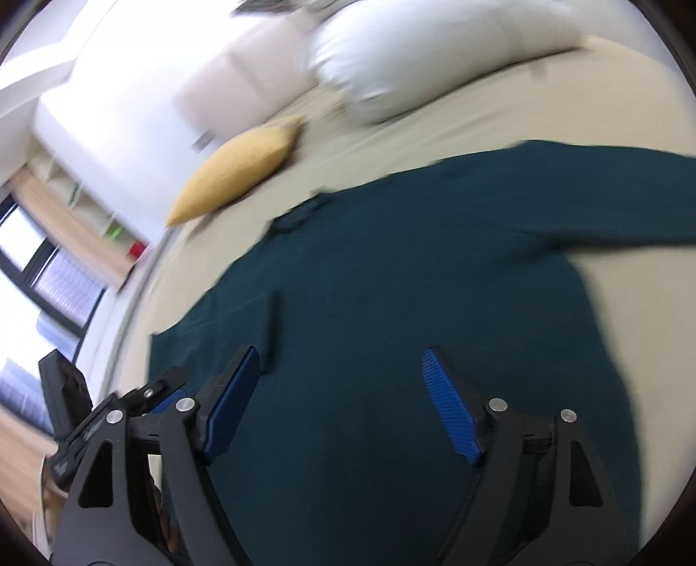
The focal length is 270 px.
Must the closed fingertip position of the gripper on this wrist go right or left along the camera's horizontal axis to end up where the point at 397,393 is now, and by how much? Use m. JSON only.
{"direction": "right", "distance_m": 0.035}

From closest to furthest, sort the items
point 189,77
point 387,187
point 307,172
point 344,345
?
point 344,345, point 387,187, point 307,172, point 189,77

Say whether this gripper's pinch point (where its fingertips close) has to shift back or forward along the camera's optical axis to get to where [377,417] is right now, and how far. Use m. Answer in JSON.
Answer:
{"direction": "forward", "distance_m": 0.033}

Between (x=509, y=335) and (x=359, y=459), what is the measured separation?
0.412ft

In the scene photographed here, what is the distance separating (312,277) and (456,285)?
0.15 metres

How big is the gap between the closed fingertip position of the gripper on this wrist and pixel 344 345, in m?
0.08

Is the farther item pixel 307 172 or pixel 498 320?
pixel 307 172

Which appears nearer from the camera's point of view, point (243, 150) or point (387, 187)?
point (387, 187)

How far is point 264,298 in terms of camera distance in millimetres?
305

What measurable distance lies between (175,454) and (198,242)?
72.7 centimetres

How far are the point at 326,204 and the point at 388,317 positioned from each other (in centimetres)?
21.2

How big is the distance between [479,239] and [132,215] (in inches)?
100.85

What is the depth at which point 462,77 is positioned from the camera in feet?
1.30

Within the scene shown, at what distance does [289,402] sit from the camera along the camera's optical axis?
0.21 metres

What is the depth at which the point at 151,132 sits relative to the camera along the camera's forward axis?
5.020 ft

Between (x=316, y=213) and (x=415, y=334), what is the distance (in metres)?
0.23

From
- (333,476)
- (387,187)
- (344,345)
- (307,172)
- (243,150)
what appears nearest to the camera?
(333,476)

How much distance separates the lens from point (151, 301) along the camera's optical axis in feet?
2.22

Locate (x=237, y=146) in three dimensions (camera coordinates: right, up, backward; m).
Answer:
(-0.309, 0.395, -0.675)

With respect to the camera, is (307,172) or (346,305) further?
(307,172)

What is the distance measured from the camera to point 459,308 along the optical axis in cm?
17.5

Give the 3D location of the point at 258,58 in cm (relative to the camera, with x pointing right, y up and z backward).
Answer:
(-53.6, 141.9, -119.9)

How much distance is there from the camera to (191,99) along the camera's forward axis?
4.521ft

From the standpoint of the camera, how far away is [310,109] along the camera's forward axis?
36.66 inches

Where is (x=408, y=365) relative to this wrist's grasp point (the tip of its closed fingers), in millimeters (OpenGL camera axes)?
(43, -21, -44)

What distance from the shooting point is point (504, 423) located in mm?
61

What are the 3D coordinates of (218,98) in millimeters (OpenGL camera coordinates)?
(-867, 1279, -1402)
